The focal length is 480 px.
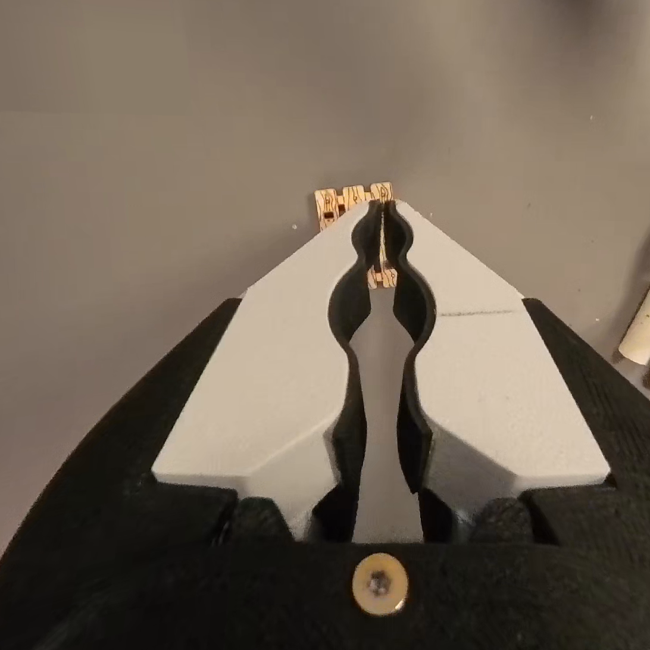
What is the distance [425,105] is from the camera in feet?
0.452

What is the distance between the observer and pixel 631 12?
11.8 centimetres

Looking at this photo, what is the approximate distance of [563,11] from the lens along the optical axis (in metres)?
0.121

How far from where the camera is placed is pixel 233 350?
89 millimetres

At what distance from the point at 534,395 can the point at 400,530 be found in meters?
0.141

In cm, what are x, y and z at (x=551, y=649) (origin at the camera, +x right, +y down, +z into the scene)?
(2.2, 3.0, 4.8)

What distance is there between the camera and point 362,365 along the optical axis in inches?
6.88

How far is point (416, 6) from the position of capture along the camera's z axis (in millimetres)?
127

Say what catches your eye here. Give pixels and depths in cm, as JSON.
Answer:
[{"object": "white peg", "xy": [648, 324], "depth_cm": 14.4}]

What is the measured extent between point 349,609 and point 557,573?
0.022 metres

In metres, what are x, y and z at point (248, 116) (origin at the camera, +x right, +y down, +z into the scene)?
(-0.023, -0.067, 0.148)

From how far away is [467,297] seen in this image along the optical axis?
0.308 ft

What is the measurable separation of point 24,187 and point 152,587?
6.15 inches

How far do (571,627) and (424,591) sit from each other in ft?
0.047

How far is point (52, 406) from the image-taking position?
0.200 metres
